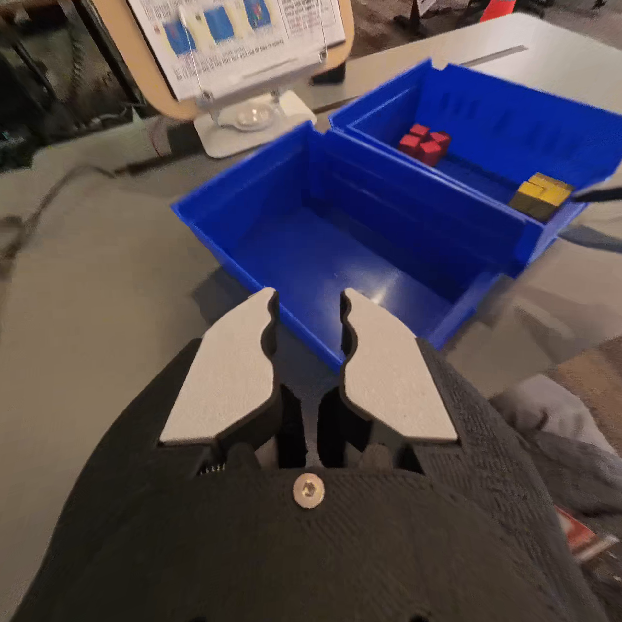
- What distance is the spot at pixel (584, 259) from the camera at (inches)?
= 12.8
- What distance is the spot at pixel (109, 332) from the camera at (inches)?
= 13.1
- What distance is the spot at pixel (77, 568) from the camera at (inches)?
= 1.7
